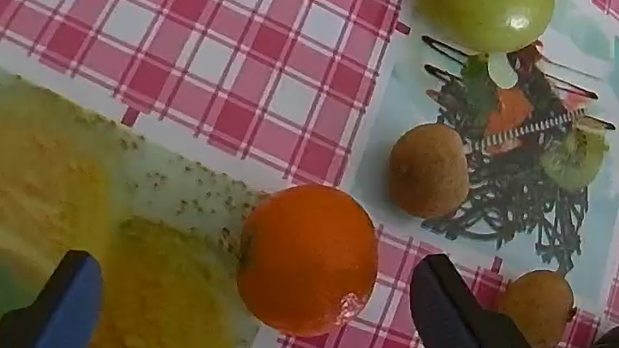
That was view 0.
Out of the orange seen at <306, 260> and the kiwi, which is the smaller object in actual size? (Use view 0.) kiwi
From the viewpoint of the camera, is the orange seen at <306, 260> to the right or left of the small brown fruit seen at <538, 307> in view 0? left
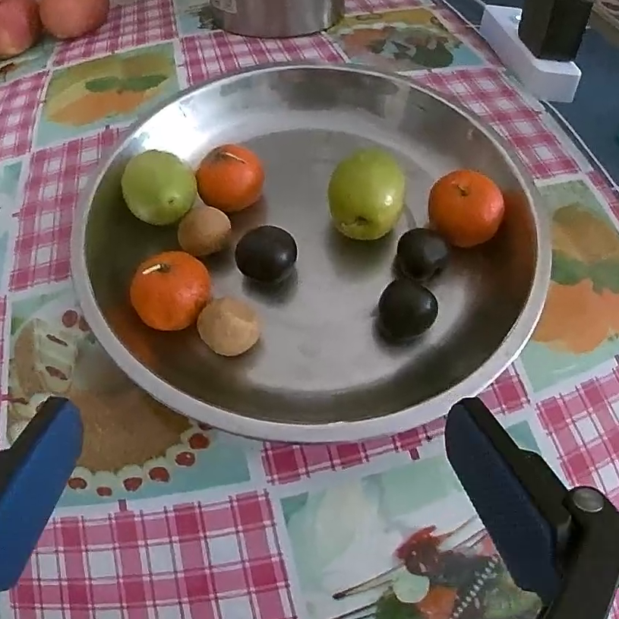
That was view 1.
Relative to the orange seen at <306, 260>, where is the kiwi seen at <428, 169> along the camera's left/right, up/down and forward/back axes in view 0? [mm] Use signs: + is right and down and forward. 35, -17, 24
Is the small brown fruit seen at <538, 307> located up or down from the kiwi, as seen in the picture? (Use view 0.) down
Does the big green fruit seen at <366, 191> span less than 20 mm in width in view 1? no
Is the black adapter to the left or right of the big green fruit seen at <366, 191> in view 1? right
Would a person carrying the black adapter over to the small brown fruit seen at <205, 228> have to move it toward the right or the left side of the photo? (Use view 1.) left
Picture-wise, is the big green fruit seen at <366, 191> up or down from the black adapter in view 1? down
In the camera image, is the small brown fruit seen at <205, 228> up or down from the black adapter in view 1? down
